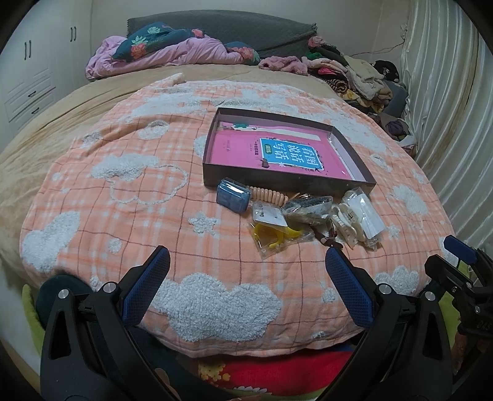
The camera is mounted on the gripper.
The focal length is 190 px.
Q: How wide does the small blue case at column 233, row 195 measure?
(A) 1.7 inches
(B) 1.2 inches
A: A
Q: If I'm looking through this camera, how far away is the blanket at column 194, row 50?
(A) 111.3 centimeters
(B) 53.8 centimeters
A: A
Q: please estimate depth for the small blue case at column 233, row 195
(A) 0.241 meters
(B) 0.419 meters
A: A
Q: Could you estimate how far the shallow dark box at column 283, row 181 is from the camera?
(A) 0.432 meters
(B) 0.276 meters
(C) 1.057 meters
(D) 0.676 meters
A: B
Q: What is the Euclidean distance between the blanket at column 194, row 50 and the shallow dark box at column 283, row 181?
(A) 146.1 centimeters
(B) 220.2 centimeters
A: A
